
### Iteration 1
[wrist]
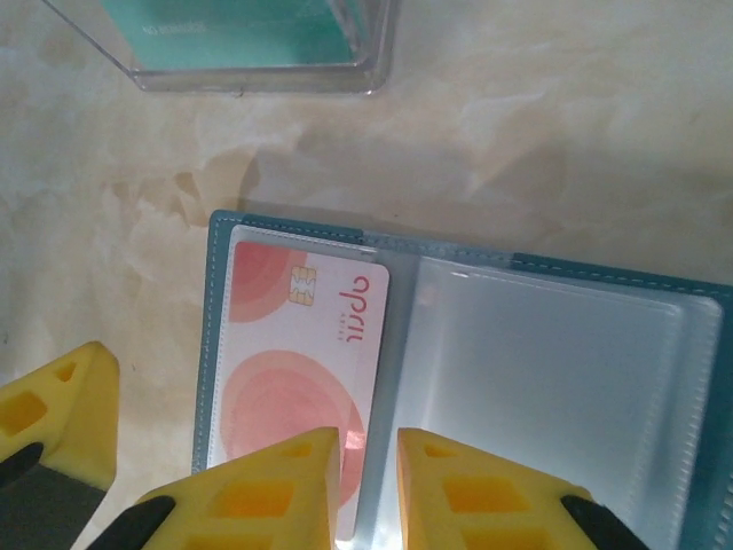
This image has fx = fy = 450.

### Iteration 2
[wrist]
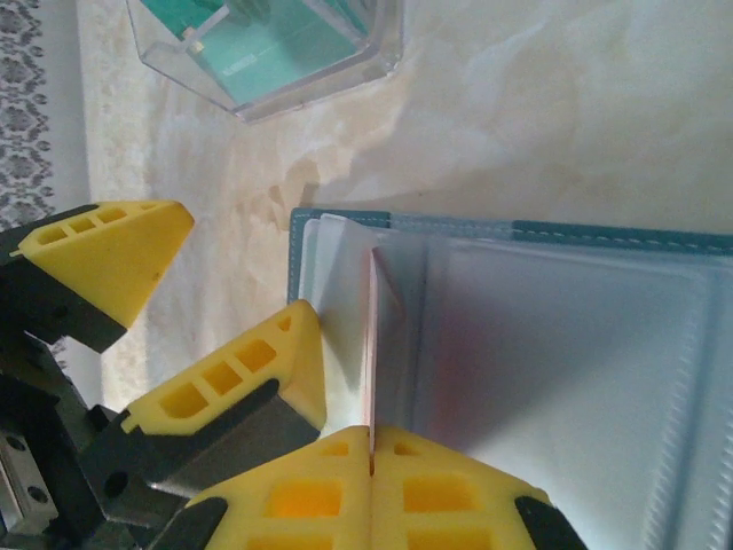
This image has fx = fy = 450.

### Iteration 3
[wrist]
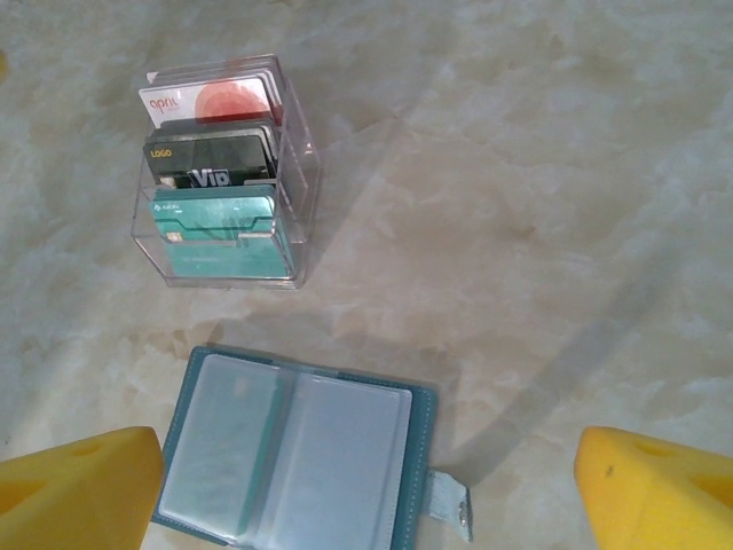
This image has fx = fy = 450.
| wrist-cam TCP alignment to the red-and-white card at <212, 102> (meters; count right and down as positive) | [-0.094, -0.051] |
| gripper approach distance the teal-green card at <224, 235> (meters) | 0.196 |
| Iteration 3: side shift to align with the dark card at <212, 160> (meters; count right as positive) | -0.096 |
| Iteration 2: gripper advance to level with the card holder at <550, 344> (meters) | 0.012 |
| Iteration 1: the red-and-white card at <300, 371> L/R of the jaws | left |
